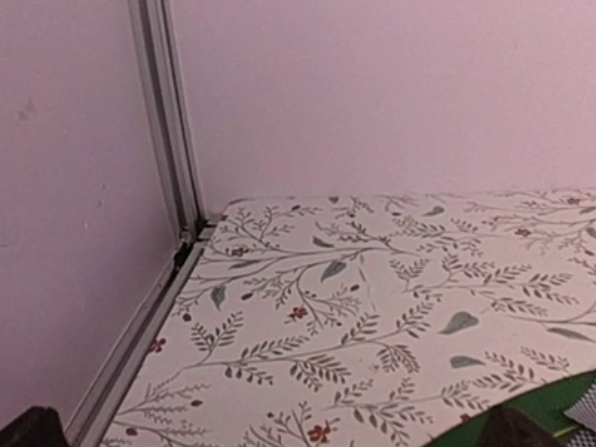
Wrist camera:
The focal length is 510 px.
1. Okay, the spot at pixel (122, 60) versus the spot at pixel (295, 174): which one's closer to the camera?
spot at pixel (122, 60)
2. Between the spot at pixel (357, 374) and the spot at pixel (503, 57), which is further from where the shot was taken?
spot at pixel (503, 57)
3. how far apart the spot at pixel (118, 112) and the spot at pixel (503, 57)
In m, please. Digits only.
0.367
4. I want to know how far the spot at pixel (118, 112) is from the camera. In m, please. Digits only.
0.430
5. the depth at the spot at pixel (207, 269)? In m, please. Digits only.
0.436
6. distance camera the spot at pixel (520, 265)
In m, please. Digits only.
0.392
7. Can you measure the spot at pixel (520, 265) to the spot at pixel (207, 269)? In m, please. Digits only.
0.267
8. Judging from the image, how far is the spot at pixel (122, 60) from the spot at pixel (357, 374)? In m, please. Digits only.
0.340
